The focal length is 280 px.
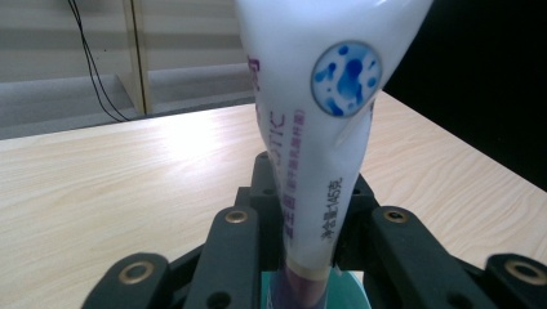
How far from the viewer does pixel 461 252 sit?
29.2cm

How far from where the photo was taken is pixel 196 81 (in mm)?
1696

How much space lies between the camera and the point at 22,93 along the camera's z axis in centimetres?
127.9

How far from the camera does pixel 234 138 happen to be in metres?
0.37

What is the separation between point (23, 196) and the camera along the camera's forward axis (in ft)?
0.82

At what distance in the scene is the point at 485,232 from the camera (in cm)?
32.3

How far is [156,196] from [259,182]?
22.2 centimetres

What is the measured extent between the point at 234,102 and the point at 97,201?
1.52 m

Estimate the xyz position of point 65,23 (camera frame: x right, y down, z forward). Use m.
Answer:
(-0.767, -0.483, 1.021)

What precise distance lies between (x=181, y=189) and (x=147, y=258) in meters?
0.24

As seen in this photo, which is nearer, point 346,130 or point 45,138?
point 346,130

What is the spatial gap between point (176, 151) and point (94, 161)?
0.08 m

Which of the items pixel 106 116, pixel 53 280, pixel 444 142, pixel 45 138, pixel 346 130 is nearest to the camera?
pixel 346 130

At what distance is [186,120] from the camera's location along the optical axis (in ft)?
1.26

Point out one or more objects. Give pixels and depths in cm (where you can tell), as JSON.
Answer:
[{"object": "teal mug", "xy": [345, 294]}, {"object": "white toothpaste tube", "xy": [321, 129], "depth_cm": 5.7}]

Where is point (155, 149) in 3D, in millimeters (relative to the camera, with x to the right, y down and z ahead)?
(-139, -6, 328)

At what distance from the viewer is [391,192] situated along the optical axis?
348 mm

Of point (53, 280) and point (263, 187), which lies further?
point (53, 280)
